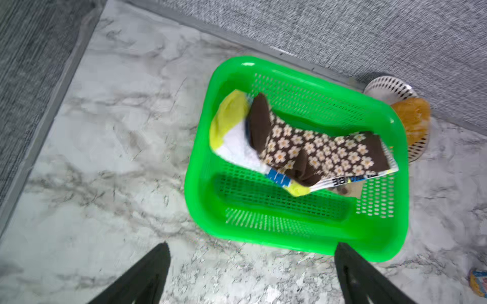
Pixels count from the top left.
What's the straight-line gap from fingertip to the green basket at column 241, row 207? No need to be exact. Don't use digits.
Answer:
two hundred thirty-one millimetres
